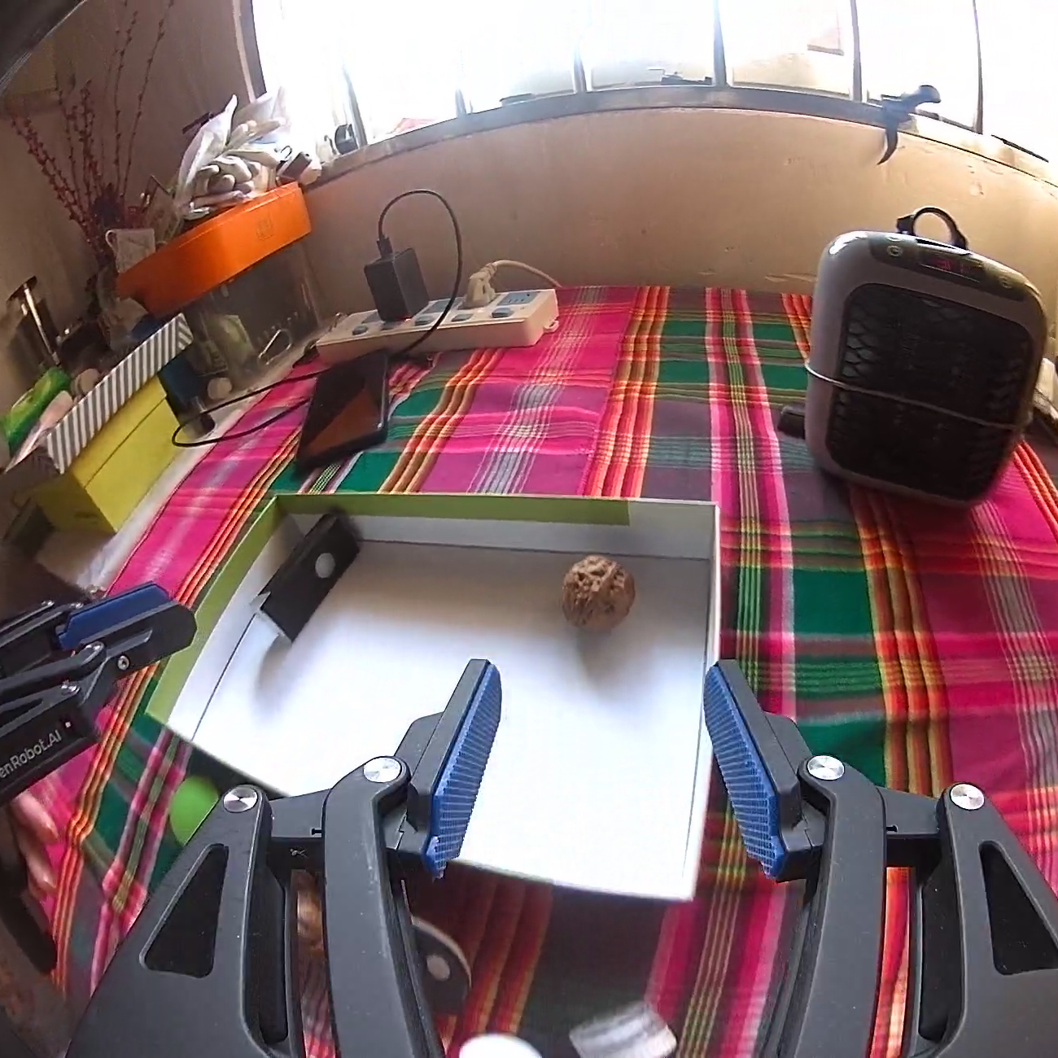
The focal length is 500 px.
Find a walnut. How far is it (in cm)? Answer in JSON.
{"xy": [596, 592], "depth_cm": 18.9}
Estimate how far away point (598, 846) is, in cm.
14.7
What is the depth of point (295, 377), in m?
0.449
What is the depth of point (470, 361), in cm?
38.8
